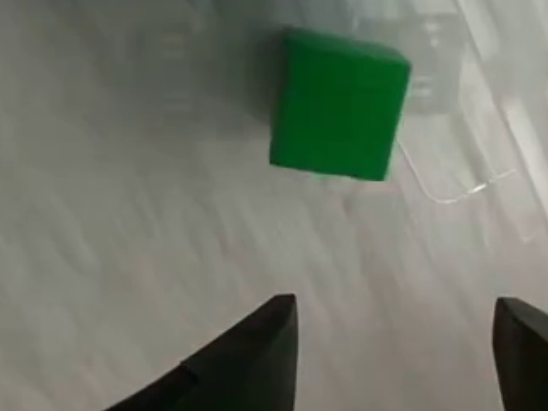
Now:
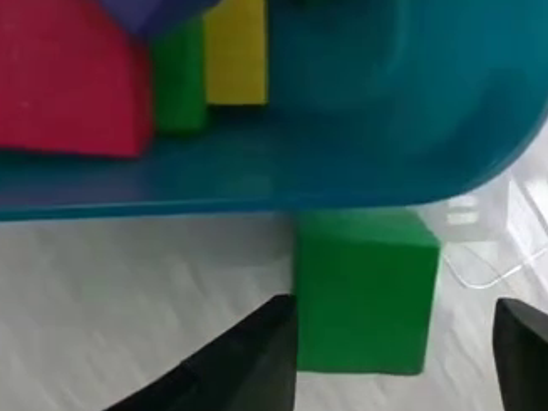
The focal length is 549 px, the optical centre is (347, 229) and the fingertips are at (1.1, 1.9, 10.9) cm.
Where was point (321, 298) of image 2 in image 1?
[300, 100]
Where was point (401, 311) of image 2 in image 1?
[372, 124]
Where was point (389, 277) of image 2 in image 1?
[365, 87]
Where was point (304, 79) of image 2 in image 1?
out of view
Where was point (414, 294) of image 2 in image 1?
[384, 111]
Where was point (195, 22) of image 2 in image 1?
out of view
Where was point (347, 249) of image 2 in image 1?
[331, 59]
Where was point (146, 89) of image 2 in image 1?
out of view
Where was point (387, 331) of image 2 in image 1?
[358, 141]
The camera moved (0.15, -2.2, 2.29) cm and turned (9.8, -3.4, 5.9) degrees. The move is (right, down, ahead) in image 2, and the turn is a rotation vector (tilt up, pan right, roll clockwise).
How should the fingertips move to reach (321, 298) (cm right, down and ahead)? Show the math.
Same point in image 1: (300, 100)
Lens distortion: small
With the camera's turn undone = (300, 100) rotated by (-9.8, 3.4, -5.9) degrees = (326, 200)
Shift in y = 200 − 298 = -98 px
Pixels from centre = 200 − 229 = -29 px
Depth = (focal length × move down − pixels from centre × move ahead) / shift = (549 × (-2.2) − (-29) × 2.29) / (-98) = (-1207.8 − (-66.41)) / (-98) = -1141.39 / (-98) = 11.6 cm
Right of the camera = (x − centre x) × depth / focal length = (321 − 347) × 11.6 / 549 = -0.5 cm
Down from the camera = (y − centre y) × depth / focal length = (298 − 229) × 11.6 / 549 = 1.5 cm
Offset = (right, down, depth) − fingertips = (-0.5, 1.5, 11.6) − (1.1, 1.9, 10.9) = (-1.6, -0.4, 0.7) cm
If I closed now, would that point be between the fingertips? maybe
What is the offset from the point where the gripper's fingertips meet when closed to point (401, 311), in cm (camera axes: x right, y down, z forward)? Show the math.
Same point in image 1: (372, 124)
Lens distortion: small
With the camera's turn undone = (372, 124) rotated by (-9.8, 3.4, -5.9) degrees = (398, 215)
Shift in y = 215 − 311 = -96 px
Pixels from centre = 215 − 229 = -14 px
Depth = (focal length × move down − pixels from centre × move ahead) / shift = (549 × (-2.2) − (-14) × 2.29) / (-96) = (-1207.8 − (-32.06)) / (-96) = -1175.74 / (-96) = 12.2 cm
Right of the camera = (x − centre x) × depth / focal length = (401 − 347) × 12.2 / 549 = 1.2 cm
Down from the camera = (y − centre y) × depth / focal length = (311 − 229) × 12.2 / 549 = 1.8 cm
Offset = (right, down, depth) − fingertips = (1.2, 1.8, 12.2) − (1.1, 1.9, 10.9) = (0.1, -0.1, 1.3) cm
If I closed now, would that point be between the fingertips? maybe
